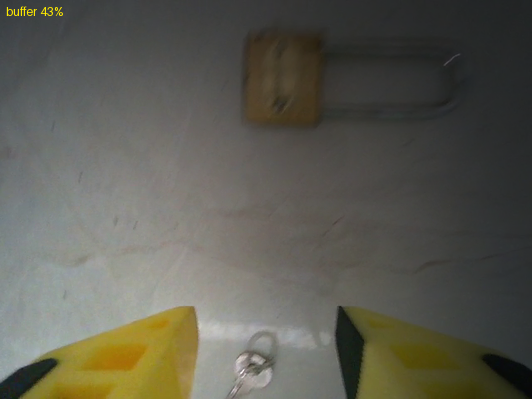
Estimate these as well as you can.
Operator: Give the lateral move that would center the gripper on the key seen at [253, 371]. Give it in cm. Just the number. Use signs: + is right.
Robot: -0.5
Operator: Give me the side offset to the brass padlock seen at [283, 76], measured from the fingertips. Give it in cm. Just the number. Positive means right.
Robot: 0.5
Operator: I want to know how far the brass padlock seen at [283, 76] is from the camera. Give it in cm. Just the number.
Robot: 10.5
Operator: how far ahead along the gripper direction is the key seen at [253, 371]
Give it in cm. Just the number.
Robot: 2.1
